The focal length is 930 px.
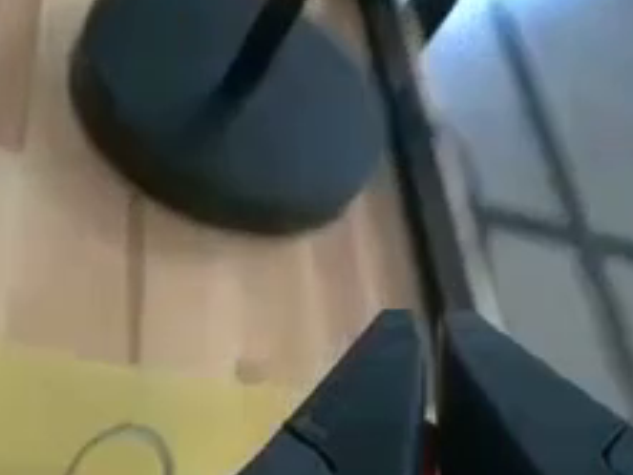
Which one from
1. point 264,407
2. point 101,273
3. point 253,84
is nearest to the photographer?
point 264,407

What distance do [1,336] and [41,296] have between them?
23 millimetres

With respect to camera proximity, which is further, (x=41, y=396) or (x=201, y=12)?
(x=201, y=12)

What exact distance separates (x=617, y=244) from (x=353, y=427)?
2049 mm

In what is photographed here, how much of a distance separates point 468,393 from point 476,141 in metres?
1.975

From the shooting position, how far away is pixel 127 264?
1.234 ft

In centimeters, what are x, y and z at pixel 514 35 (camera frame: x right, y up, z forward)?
(51.3, 52.3, 238.6)

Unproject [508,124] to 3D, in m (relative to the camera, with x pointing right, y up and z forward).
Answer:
(0.440, 0.259, 2.114)

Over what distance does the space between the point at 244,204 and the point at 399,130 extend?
0.120 metres

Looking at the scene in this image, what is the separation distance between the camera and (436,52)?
2.119 meters

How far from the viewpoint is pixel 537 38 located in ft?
7.976

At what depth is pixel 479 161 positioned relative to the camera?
1981 mm

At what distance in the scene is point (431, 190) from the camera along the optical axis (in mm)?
460

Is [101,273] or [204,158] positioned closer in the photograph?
[101,273]

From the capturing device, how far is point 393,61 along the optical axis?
1.693ft

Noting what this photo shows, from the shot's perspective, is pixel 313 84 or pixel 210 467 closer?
pixel 210 467

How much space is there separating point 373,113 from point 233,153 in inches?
3.54

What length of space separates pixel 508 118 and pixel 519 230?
352mm

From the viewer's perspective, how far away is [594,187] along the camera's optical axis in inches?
83.21

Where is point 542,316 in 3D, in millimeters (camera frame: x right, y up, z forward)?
(431, -148, 1767)

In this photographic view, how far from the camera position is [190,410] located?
0.290 metres

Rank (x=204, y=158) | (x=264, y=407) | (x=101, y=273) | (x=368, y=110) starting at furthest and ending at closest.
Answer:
1. (x=368, y=110)
2. (x=204, y=158)
3. (x=101, y=273)
4. (x=264, y=407)

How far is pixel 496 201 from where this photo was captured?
1921 mm
